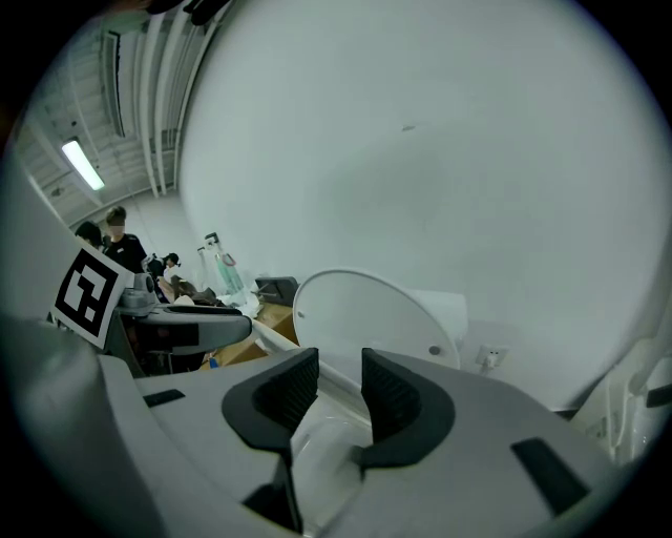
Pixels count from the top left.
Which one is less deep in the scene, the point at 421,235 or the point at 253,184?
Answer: The point at 421,235
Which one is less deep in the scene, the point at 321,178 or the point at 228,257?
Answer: The point at 321,178
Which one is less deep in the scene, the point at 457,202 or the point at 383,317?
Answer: The point at 383,317
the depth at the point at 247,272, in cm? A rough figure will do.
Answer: Around 115 centimetres
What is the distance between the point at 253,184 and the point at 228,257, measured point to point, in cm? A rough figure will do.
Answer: Around 39 centimetres
